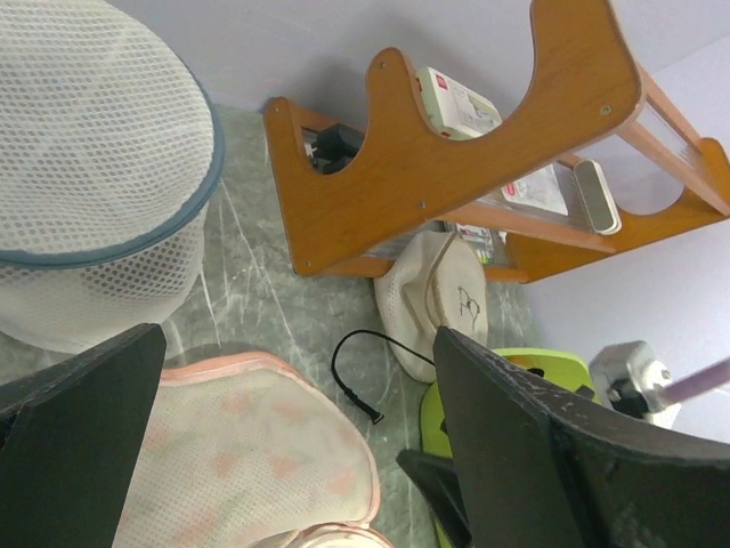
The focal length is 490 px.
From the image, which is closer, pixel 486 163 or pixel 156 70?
pixel 156 70

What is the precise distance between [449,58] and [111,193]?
434 millimetres

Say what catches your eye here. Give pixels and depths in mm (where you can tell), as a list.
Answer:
- orange wooden rack [473,147]: 351 mm
- white cylindrical mesh bag [41,183]

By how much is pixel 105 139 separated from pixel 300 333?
255mm

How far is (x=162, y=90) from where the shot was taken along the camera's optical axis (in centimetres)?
26.1

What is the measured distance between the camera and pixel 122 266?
233mm

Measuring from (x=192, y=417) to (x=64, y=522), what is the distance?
0.266 m

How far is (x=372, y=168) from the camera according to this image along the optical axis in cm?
41.1

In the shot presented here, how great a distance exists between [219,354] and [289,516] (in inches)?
5.17

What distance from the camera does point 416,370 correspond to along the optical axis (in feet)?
1.787

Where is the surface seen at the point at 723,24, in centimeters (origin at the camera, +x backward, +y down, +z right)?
(-68.6, -32.4, 46.4)

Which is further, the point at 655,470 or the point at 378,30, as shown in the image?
the point at 378,30

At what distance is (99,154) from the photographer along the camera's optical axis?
0.240m

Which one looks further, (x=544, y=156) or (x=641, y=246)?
(x=641, y=246)

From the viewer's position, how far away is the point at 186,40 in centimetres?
39.4

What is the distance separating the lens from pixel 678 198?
2.252ft

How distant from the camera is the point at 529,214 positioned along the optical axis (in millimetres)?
537

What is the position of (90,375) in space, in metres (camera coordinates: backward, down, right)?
(-0.096, 0.021, -0.057)
